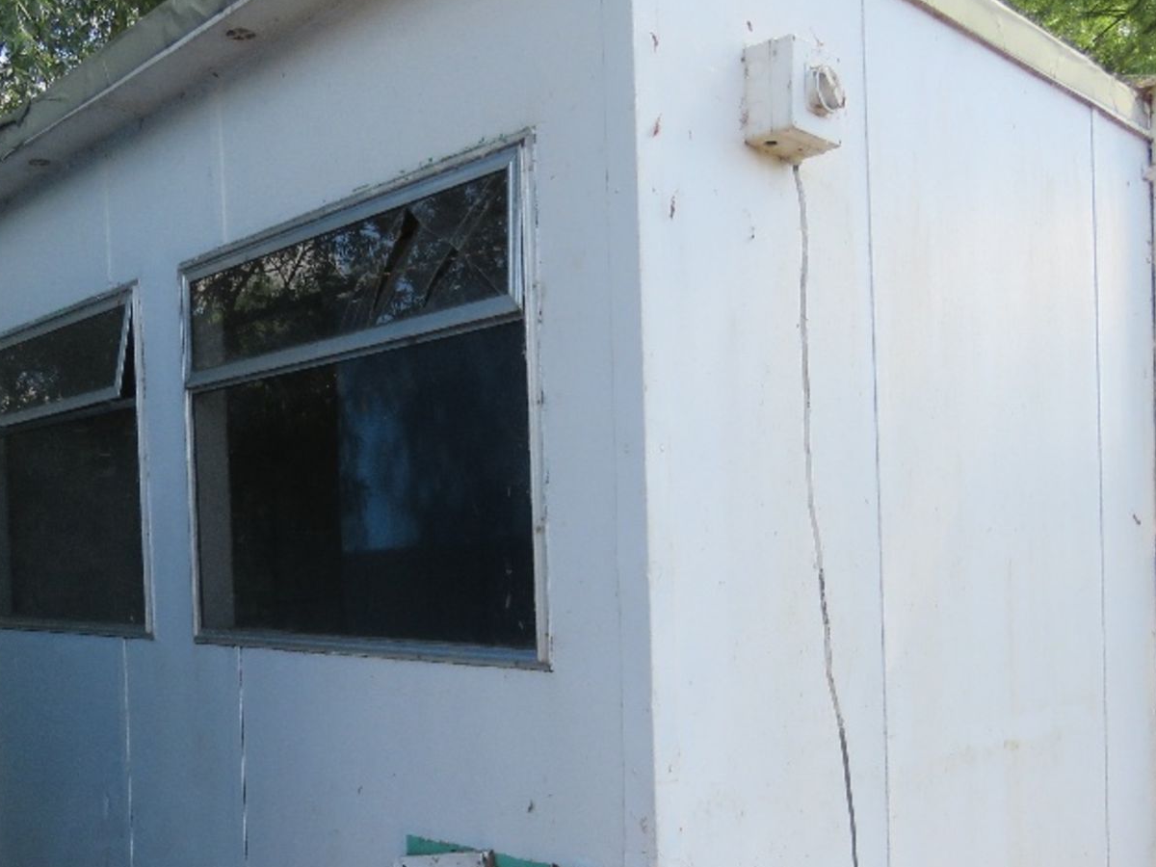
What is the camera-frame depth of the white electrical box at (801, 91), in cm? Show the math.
Edges: (792, 35), (792, 162)
Actual size across the view ~ 24.6 cm
Size in pixels = 162 - 35 = 127 px
Focal length ~ 1230 px
Depth = focal length * actual size / size in pixels = 1230 * 24.6 / 127 = 238.3 cm
